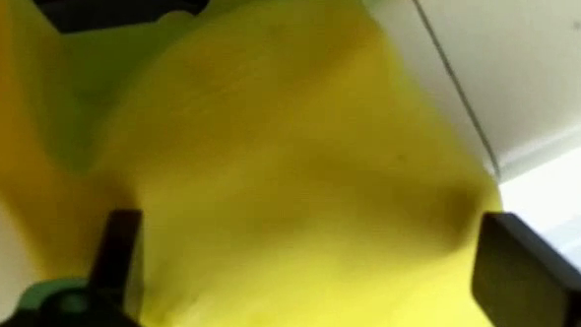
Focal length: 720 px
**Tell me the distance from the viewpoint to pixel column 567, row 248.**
37.4 centimetres or so.

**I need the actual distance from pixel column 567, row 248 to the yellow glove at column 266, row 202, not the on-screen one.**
That's roughly 25.6 centimetres.

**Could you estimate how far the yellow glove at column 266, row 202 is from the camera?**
The yellow glove at column 266, row 202 sits about 16.0 centimetres away.

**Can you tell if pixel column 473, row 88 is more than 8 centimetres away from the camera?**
yes

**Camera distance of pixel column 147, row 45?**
Looks like 18.8 centimetres.

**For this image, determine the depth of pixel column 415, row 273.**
Its depth is about 17.5 centimetres.

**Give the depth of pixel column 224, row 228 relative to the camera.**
About 15.8 centimetres from the camera.

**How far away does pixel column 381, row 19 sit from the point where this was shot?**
Estimated at 17.0 centimetres.

